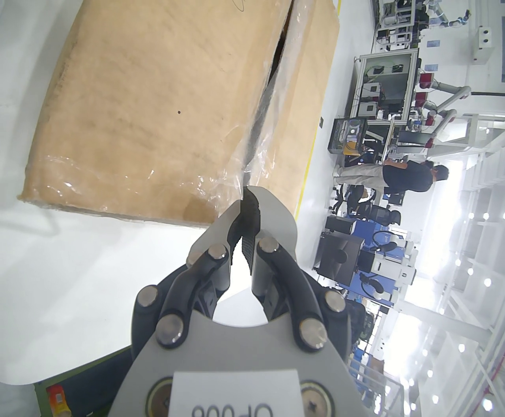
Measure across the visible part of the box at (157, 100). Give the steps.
True size ≈ 12.4 cm
Opposite edges: (53, 72), (251, 126)
Apparent size = sqrt((251 - 53)^2 + (126 - 72)^2) = 205 px
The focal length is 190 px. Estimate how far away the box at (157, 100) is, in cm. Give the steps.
Distance = focal length * true size / apparent size = 190 * 12.4 / 205 = 11.5 cm
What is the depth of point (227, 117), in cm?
14.2
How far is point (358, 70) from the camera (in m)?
3.12
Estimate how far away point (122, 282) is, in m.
0.27
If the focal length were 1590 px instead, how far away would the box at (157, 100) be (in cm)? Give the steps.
Distance = focal length * true size / apparent size = 1590 * 12.4 / 205 = 96.2 cm
